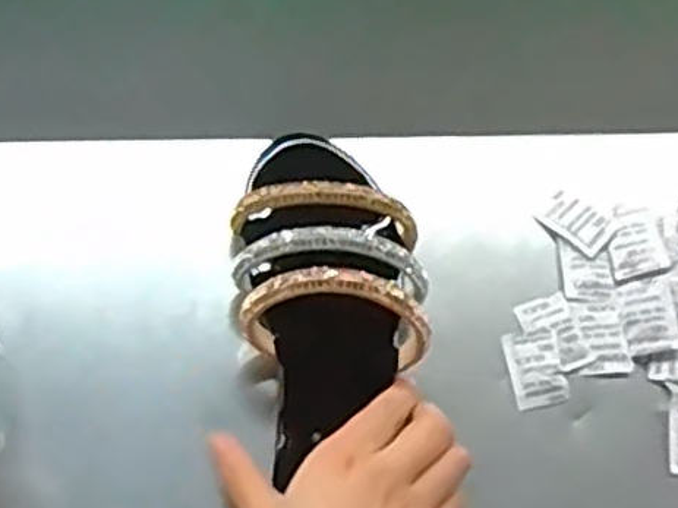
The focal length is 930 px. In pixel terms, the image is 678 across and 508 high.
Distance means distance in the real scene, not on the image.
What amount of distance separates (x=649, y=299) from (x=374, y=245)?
0.545 ft

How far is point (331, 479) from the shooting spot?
1.423ft

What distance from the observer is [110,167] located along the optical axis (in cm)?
54.0

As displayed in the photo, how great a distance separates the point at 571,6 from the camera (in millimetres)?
711

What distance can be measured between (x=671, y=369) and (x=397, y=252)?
0.548ft

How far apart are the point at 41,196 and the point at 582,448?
332 millimetres

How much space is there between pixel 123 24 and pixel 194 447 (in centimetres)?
32.7

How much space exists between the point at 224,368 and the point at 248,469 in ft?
0.21

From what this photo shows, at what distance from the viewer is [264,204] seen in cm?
50.3

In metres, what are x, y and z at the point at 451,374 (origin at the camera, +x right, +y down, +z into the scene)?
(0.059, 0.064, 0.512)

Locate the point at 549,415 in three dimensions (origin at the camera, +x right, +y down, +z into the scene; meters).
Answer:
(0.110, 0.085, 0.515)

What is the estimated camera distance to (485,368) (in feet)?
1.71

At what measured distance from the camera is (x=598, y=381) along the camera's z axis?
0.53 metres

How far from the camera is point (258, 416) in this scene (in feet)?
1.62

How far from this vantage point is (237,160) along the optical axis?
1.790 ft

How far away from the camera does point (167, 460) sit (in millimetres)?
487

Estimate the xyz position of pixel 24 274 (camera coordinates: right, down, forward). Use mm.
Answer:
(-184, 12, 525)
